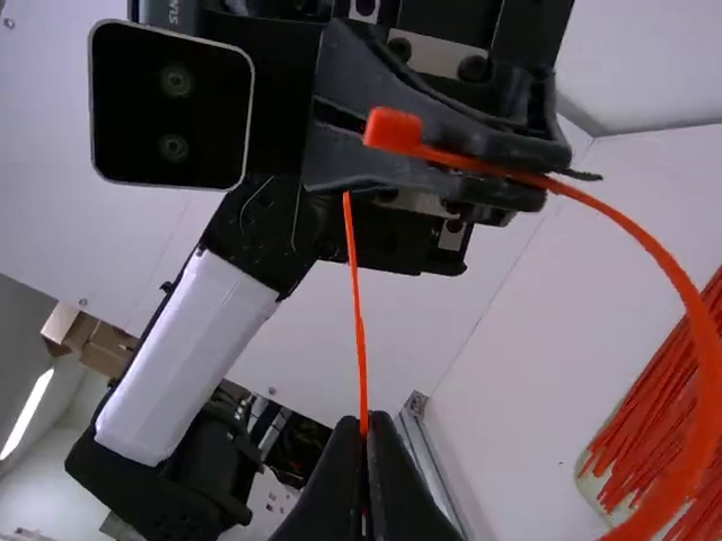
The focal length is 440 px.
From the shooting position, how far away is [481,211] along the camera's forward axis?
0.12m

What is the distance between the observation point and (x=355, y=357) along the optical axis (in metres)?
0.89

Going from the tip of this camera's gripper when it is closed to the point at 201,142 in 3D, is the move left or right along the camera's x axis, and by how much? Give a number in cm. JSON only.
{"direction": "left", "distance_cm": 4.8}

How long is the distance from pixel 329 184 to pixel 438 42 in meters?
0.05

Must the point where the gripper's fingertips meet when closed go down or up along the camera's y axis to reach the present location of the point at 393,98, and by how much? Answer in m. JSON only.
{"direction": "up", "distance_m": 0.069}

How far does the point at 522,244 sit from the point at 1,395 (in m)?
4.51

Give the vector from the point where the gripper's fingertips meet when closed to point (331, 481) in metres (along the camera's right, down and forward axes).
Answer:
(-0.005, -0.004, -0.030)

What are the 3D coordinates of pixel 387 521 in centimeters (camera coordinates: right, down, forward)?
(0.3, 3.1, 5.5)

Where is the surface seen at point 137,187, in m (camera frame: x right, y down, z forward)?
(-0.404, -0.158, 0.788)

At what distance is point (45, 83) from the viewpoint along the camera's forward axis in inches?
29.35

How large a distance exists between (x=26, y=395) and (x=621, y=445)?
525.1cm

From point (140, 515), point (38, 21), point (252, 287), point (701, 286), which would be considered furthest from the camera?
point (38, 21)

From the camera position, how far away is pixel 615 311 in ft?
1.94

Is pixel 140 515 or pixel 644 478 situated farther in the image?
pixel 644 478

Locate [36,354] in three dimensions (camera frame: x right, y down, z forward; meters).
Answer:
(-2.924, 0.708, 3.928)

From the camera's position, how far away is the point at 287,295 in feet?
0.84

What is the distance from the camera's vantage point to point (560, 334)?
667mm

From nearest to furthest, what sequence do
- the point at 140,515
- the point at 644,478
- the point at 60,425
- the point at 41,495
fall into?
the point at 140,515, the point at 644,478, the point at 41,495, the point at 60,425

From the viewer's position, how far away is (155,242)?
81.0 cm

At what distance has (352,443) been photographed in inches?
3.04

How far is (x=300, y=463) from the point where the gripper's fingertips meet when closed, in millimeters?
1983

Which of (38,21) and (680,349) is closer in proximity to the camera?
(680,349)

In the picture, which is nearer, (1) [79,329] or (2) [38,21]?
(2) [38,21]

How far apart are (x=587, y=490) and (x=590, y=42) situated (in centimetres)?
59.8

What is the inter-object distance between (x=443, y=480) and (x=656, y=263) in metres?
0.46

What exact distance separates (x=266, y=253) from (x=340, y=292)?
62.7 cm

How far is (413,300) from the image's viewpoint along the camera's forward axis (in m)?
0.88
